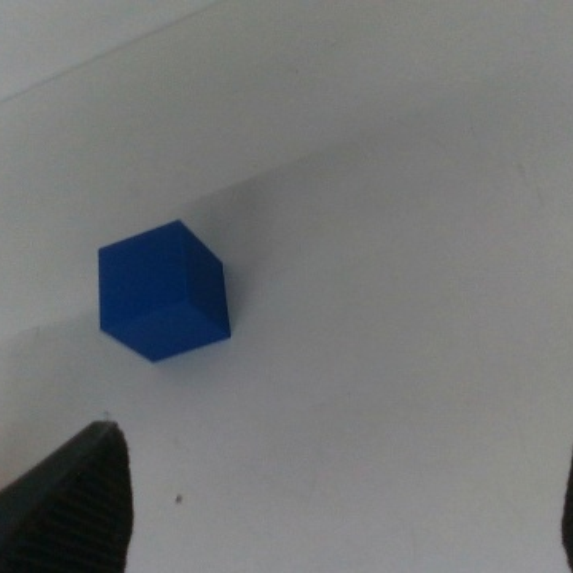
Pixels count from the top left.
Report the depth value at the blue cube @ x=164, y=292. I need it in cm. It's about 36.9 cm away.
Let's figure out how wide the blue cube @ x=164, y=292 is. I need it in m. That'd be about 0.074 m.
